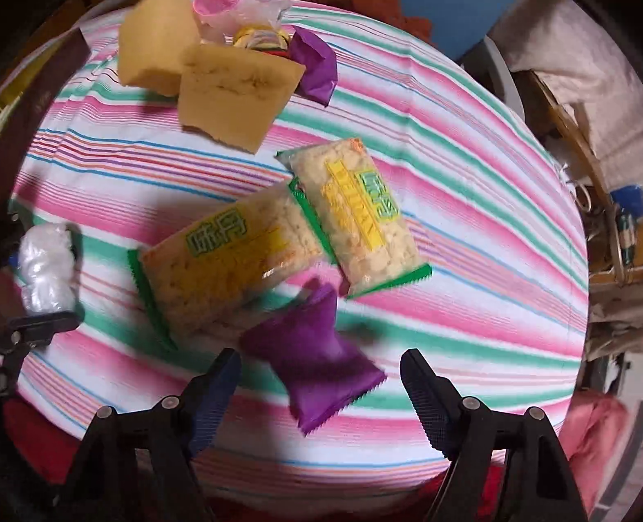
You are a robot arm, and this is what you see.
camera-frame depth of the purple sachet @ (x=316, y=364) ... 124 millimeters
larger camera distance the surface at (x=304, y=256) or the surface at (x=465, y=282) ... The surface at (x=465, y=282)
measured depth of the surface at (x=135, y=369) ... 109 millimeters
